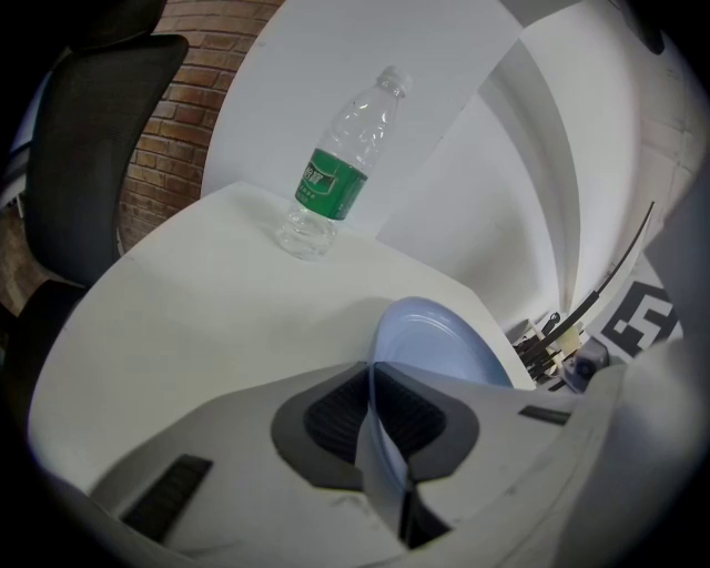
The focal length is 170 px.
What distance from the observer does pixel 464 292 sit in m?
0.50

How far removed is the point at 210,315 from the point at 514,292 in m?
1.62

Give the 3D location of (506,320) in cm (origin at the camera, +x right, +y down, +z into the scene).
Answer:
(148.9, 40.3, 137.1)

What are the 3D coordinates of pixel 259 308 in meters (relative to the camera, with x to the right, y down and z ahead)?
(-0.085, 0.024, 0.126)

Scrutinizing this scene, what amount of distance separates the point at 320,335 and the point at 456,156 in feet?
2.10

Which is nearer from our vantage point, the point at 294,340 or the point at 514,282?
the point at 294,340

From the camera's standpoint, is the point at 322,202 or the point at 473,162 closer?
the point at 322,202

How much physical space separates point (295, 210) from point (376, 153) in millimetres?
220

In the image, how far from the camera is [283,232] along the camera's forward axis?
18.6 centimetres

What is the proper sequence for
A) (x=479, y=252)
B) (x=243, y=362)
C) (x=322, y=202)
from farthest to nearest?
1. (x=479, y=252)
2. (x=322, y=202)
3. (x=243, y=362)

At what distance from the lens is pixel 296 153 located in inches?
10.00

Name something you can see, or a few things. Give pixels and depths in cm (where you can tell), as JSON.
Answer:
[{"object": "black chair", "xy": [94, 145]}, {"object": "light blue plate", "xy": [438, 345], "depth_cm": 19.8}, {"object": "brick wall", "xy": [179, 123]}, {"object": "marker cube", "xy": [646, 321]}, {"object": "clear water bottle", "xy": [338, 168]}, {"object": "white counter", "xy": [201, 301]}]

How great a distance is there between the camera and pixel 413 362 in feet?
0.53

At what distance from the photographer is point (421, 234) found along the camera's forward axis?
0.61 meters

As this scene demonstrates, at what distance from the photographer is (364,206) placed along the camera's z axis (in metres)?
0.34

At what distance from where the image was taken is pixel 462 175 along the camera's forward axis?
0.47 meters

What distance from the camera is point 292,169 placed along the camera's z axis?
27.1 cm

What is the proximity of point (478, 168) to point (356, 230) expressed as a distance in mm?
521
